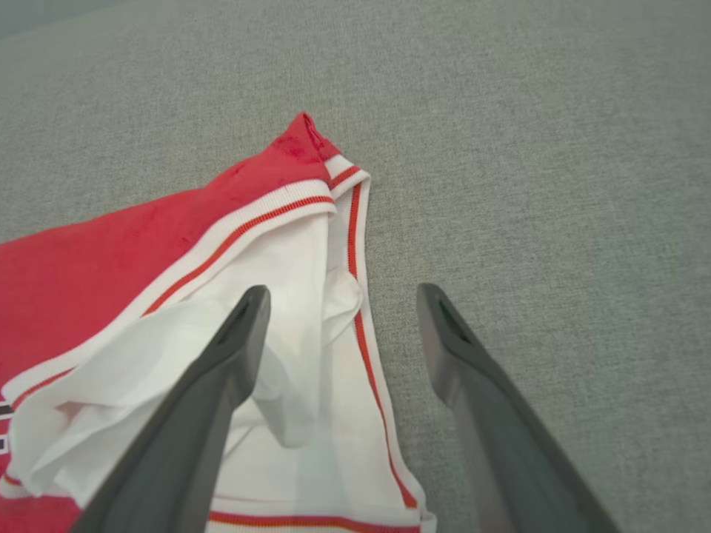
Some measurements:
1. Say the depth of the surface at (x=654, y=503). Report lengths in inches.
Estimated at 5.2 in.
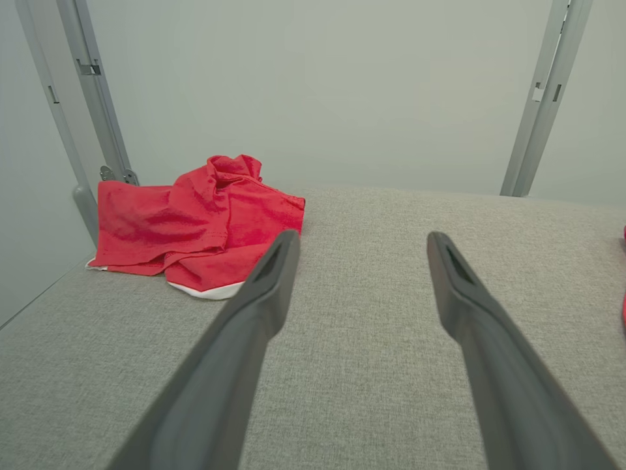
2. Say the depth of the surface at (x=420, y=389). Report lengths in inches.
Estimated at 8.1 in.
